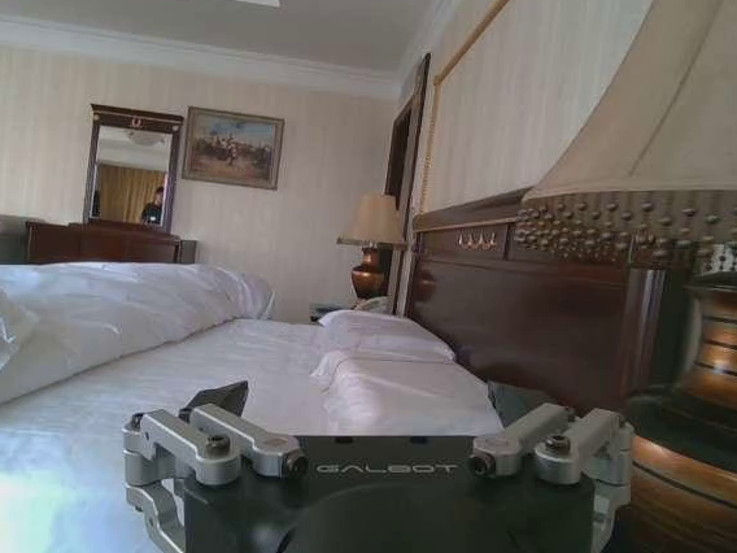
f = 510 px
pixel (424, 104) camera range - 3.03 m
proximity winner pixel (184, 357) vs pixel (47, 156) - pixel (184, 357)
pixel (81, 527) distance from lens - 0.76 m
